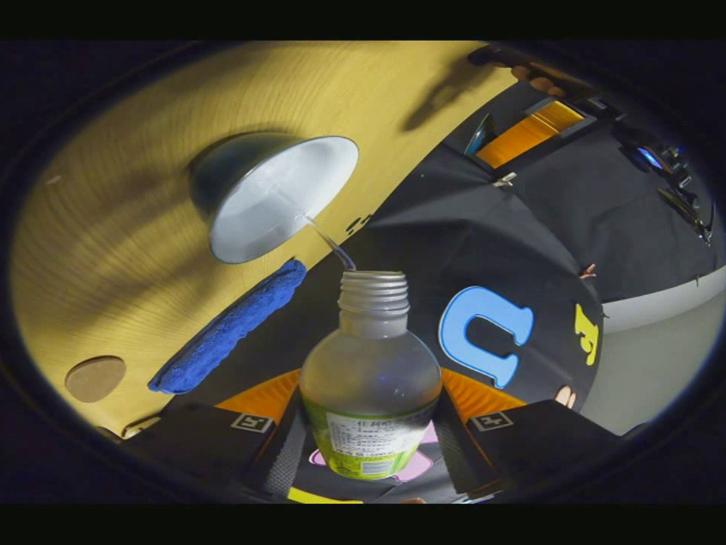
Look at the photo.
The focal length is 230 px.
<question>Could you estimate how far the towel at (228, 328) is from the camera?
a: 13.7 cm
b: 23.1 cm</question>
<answer>b</answer>
<question>Distance from camera to the point at (238, 363): does it exceed 27 cm?
a: No
b: Yes</question>
<answer>b</answer>
<question>What is the distance between the point at (246, 345) and the towel at (228, 328), measured point to point?
a: 20.8 cm
b: 36.5 cm
c: 64.1 cm</question>
<answer>a</answer>
<question>Depth estimate for the point at (391, 281), please.
a: 9.5 cm
b: 13.9 cm</question>
<answer>a</answer>
<question>what's the real distance the point at (386, 258) to the point at (470, 251)
a: 23.1 cm
b: 35.6 cm
c: 9.7 cm
d: 15.0 cm</question>
<answer>a</answer>
